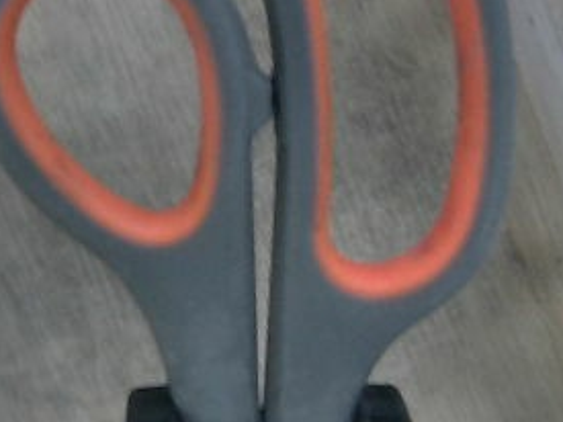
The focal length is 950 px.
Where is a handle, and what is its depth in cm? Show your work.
Position in the image: (340, 310)
Opposite edges: (279, 166), (509, 159)
Size in the image = √((509 − 279)² + (166 − 159)²) = 230 px
Real size ≈ 3.4 cm
Distance from the camera = focal length × real size ÷ size in the image = 950 × 3.4 ÷ 230 = 14.0 cm
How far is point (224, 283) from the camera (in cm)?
13.9
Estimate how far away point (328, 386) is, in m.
0.142
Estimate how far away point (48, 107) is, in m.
0.224
